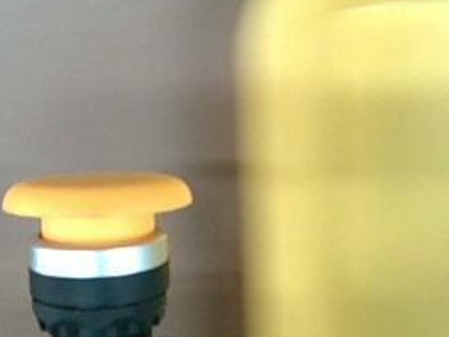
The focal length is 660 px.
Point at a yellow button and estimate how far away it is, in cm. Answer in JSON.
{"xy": [92, 210], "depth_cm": 12.8}
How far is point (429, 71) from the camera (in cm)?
22.3
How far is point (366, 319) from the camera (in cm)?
23.8
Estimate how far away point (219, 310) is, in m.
0.24
